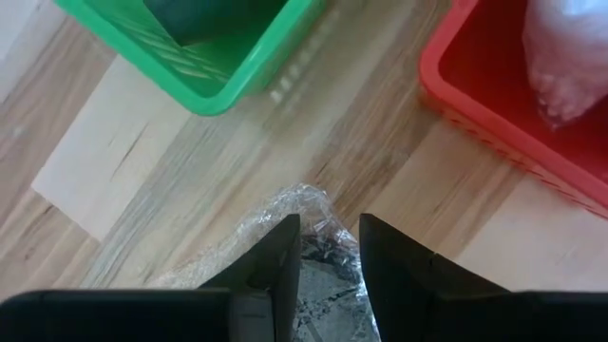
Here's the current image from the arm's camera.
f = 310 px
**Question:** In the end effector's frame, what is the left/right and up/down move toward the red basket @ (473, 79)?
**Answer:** 2.4 inches to the right, 1.9 inches up

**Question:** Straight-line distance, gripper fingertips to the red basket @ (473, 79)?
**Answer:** 3.4 inches

